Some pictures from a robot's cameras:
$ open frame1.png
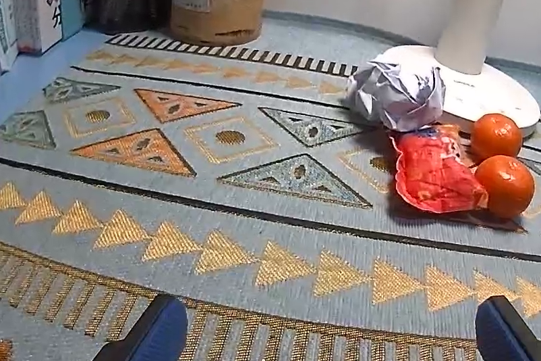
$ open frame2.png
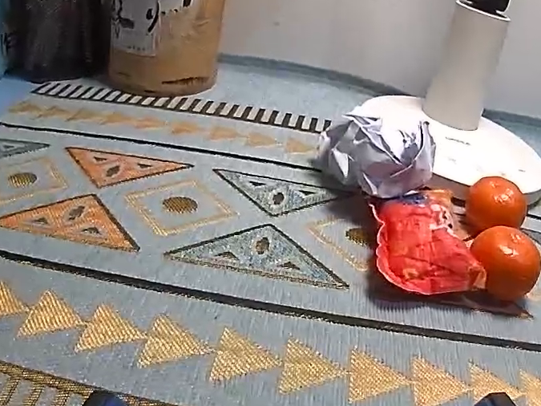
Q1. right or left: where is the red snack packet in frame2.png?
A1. Right.

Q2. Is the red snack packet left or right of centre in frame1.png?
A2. Right.

